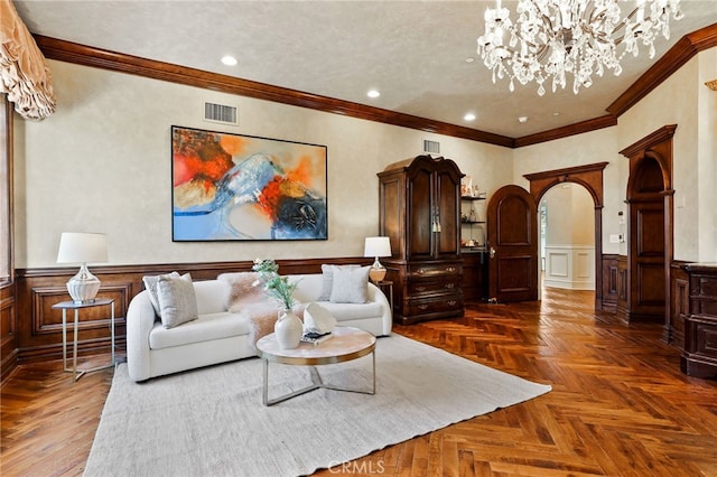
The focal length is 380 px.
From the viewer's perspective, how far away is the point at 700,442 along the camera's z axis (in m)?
2.22

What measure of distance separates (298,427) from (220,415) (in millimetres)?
579

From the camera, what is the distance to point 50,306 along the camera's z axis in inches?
147

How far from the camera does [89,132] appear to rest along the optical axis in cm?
391

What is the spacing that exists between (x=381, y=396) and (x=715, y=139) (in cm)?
411

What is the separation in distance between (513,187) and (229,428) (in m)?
6.32

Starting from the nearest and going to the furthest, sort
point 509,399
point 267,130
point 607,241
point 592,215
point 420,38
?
point 509,399
point 420,38
point 267,130
point 607,241
point 592,215

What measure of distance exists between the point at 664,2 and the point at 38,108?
16.6 ft

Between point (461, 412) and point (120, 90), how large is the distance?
457cm

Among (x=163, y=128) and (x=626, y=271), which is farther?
(x=626, y=271)

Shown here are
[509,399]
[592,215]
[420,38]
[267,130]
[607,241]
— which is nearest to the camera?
[509,399]

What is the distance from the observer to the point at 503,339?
4445 millimetres

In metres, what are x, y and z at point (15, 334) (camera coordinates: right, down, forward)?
(-3.24, 0.90, 3.54)

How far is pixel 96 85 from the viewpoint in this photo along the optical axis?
3957 millimetres

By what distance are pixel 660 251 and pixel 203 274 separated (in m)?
6.03

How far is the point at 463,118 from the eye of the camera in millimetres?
6211

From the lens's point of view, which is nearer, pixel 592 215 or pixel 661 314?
pixel 661 314

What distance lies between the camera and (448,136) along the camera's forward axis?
668 cm

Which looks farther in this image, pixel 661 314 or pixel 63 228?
pixel 661 314

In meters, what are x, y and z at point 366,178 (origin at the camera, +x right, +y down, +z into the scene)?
(0.13, -0.91, 5.72)

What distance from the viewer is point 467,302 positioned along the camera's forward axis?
6.80 meters

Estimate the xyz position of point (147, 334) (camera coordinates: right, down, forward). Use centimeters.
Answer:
(-178, 81, 317)

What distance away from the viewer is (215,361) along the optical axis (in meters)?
3.50
